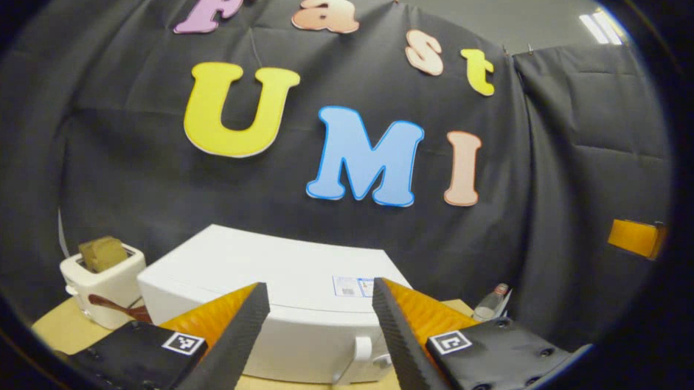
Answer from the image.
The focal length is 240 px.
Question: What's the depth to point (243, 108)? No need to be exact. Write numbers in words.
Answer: twenty-four inches

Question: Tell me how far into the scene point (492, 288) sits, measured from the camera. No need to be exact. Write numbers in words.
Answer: thirty-five inches

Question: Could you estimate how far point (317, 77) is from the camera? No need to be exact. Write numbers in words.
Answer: twenty-seven inches

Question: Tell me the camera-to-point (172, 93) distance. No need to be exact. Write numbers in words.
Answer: twenty inches

